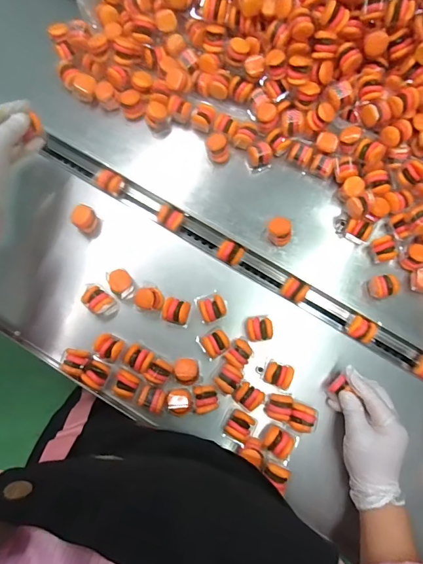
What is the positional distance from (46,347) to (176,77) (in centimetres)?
41.9

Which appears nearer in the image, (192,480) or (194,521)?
(194,521)

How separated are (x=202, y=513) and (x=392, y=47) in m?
0.573

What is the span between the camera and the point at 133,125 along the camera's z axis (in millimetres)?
562

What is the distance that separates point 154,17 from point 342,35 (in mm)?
261

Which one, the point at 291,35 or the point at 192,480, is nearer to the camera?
the point at 192,480

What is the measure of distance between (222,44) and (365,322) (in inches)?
17.20

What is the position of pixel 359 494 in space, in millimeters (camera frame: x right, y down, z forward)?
(163, 233, 422)

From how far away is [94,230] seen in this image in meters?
0.532

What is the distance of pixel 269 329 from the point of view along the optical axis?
19.18 inches

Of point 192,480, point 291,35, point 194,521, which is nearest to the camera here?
point 194,521

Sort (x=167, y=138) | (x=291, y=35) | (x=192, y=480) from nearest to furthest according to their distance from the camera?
(x=192, y=480)
(x=291, y=35)
(x=167, y=138)

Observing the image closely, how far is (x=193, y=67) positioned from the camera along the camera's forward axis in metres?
0.561

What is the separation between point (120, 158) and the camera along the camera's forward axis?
21.60 inches

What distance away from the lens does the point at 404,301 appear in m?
0.526

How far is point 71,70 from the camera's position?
54.8cm

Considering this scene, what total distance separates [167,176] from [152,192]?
33 millimetres

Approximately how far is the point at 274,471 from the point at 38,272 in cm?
40.1

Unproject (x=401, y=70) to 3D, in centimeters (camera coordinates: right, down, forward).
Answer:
(24.3, -27.0, 49.3)

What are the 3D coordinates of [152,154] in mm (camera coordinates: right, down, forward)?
(-85, -186, 560)

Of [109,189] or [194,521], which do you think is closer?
[194,521]

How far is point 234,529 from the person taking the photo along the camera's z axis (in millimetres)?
259

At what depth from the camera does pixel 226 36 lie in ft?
1.780
